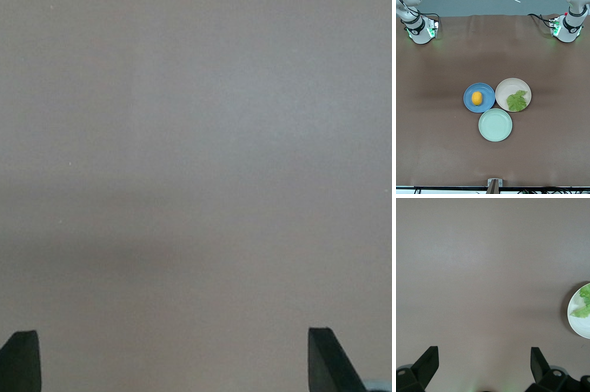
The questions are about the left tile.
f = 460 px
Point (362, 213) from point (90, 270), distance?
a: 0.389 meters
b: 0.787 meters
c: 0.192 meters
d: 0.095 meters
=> a
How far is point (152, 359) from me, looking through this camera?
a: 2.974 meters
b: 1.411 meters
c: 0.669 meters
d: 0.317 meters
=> c
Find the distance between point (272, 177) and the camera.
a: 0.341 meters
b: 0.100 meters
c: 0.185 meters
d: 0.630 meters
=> d
